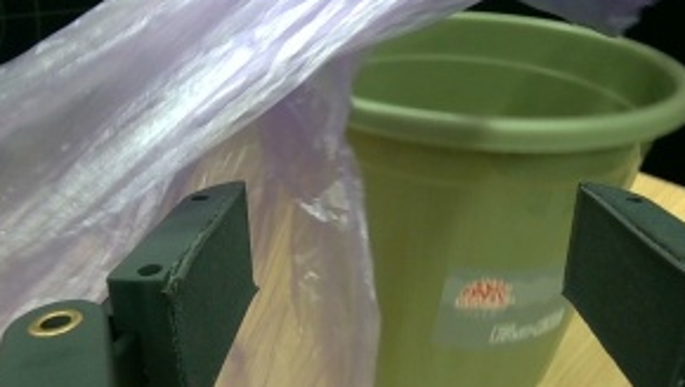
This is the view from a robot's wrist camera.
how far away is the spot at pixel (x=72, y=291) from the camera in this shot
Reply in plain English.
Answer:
The spot at pixel (x=72, y=291) sits 10.8 cm from the camera.
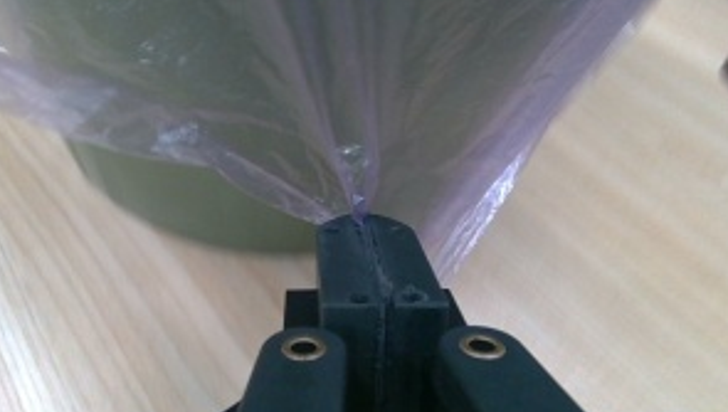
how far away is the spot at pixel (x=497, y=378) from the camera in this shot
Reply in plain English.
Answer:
The spot at pixel (x=497, y=378) sits 6.5 cm from the camera.
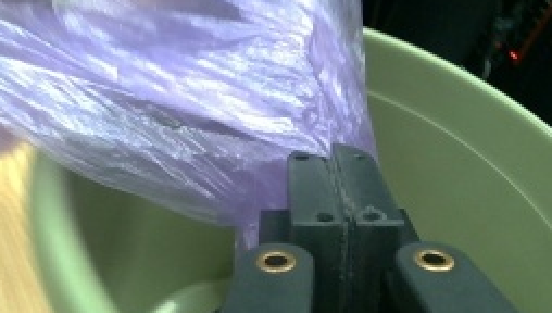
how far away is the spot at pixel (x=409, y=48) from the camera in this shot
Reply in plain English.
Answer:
The spot at pixel (x=409, y=48) sits 23.9 cm from the camera.
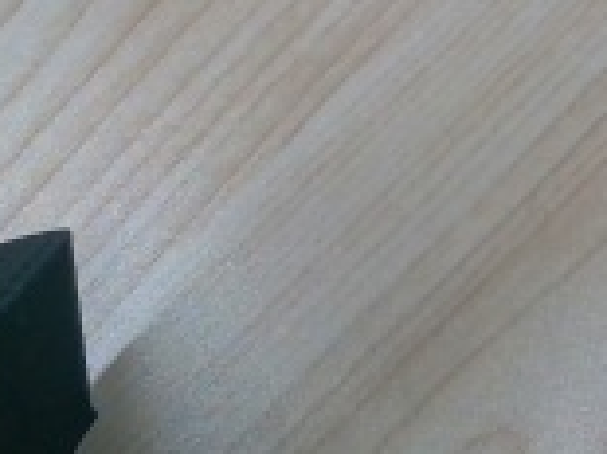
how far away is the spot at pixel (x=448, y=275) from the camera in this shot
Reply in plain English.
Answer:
The spot at pixel (x=448, y=275) sits 11.0 cm from the camera.
